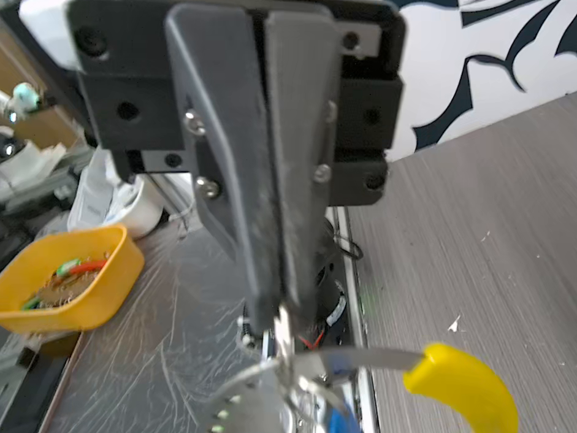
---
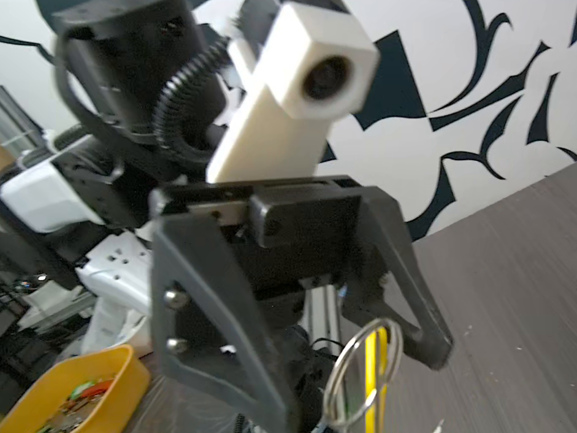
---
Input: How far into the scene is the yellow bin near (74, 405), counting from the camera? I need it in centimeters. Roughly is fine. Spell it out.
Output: eighty-two centimetres
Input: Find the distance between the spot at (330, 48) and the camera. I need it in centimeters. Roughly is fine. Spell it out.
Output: fourteen centimetres
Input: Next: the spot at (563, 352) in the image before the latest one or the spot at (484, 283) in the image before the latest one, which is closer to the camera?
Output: the spot at (563, 352) in the image before the latest one
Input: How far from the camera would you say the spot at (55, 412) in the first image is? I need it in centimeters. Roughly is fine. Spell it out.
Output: sixty-one centimetres
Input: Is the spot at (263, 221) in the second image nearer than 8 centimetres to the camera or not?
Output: no
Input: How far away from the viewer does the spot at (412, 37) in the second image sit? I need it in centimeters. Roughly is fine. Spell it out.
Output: sixty centimetres
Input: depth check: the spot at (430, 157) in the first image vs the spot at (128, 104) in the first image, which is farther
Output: the spot at (430, 157) in the first image
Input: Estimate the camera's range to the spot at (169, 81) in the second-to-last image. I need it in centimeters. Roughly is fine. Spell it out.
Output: fourteen centimetres
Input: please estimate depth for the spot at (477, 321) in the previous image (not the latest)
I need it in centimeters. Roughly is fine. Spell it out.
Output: forty-one centimetres
